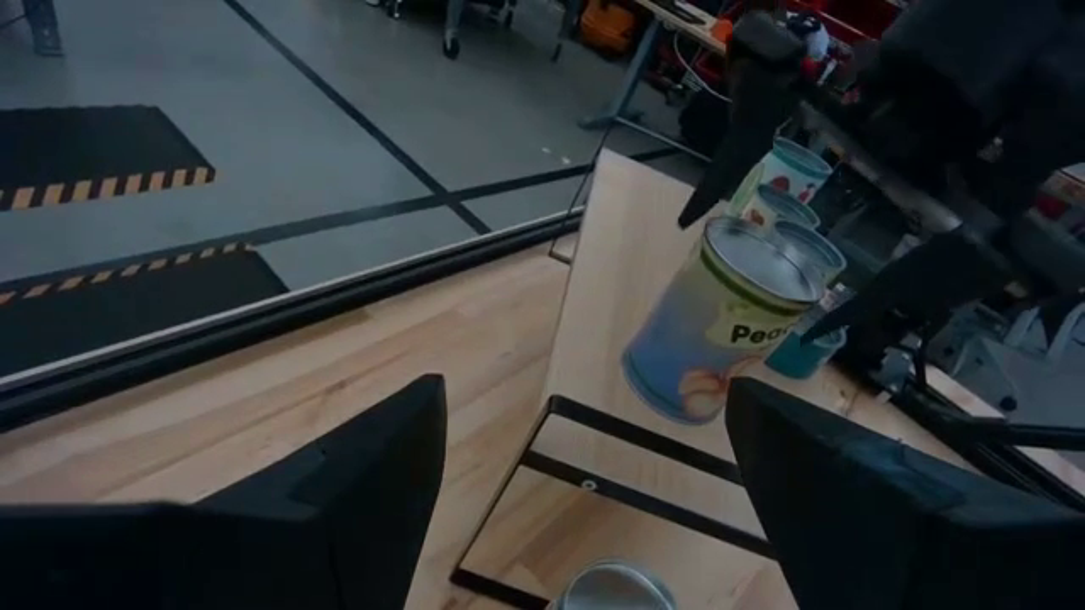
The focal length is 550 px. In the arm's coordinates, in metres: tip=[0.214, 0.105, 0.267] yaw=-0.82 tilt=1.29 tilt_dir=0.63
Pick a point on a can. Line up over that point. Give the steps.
Can: at (743, 288)
Where the gripper would land: below the picture
Offset right in the picture ≈ 0.099 m
Offset up in the picture ≈ 0.133 m
Picture right, in the arm's axes = (cos(yaw), sin(yaw)) = (cos(-0.82), sin(-0.82)) = (0.682, -0.731)
Picture up, in the arm's axes = (-sin(yaw), cos(yaw)) = (0.731, 0.682)
Move = offset right × picture right + offset up × picture up = 0.099 × (0.682, -0.731) + 0.133 × (0.731, 0.682) = (0.165, 0.018) m
Goal = tip + move = (0.214, 0.105) + (0.165, 0.018) = (0.379, 0.123) m
Distance to move = √(0.165² + 0.018²) = 0.166 m
Already lined up (within 0.02 m)? 0.166 ≥ 0.02, so no
